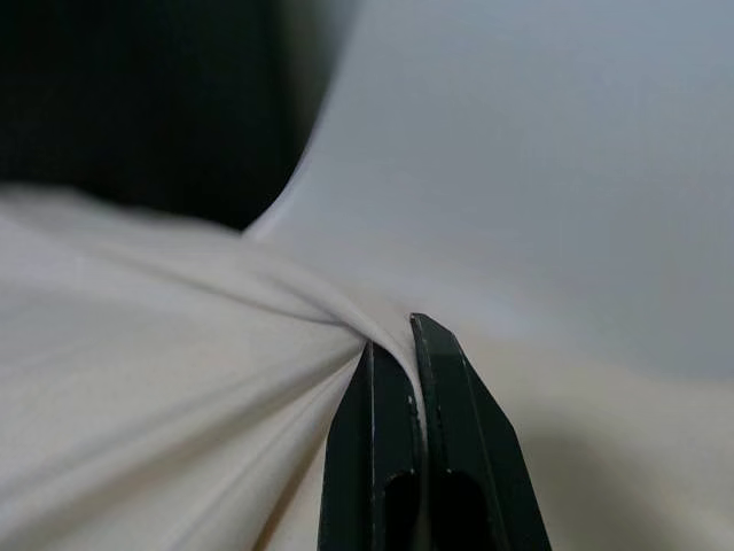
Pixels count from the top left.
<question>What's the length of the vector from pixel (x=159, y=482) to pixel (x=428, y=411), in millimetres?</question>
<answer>Around 54 millimetres, point to point.</answer>
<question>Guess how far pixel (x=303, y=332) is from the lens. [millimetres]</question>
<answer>It's roughly 106 millimetres from the lens.</answer>
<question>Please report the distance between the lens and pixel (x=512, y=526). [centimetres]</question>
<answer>Roughly 6.4 centimetres from the viewpoint.</answer>
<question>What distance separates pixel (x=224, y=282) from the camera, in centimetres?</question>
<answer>Estimated at 11.9 centimetres.</answer>
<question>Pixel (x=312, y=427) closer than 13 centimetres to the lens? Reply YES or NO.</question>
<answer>YES.</answer>
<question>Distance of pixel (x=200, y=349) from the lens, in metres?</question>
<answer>0.113 metres or so.</answer>
